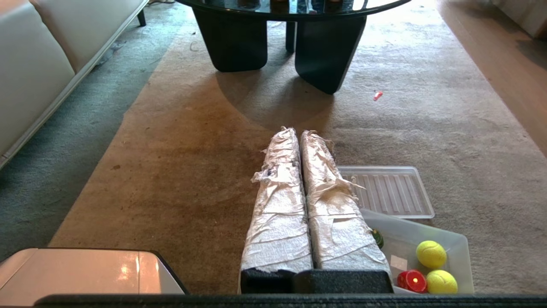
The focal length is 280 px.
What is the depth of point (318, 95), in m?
1.14
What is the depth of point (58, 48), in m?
0.86
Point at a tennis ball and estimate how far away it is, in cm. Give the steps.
Pixel: (430, 250)
Edge pixels: (422, 263), (440, 245)
Span in pixels = √((440 − 422)² + (263 − 245)²) = 25 px
True span ≈ 6.4 cm
Distance = focal length × true span / span in pixels = 280 × 6.4 / 25 = 71.7 cm
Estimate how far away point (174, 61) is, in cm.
130.4
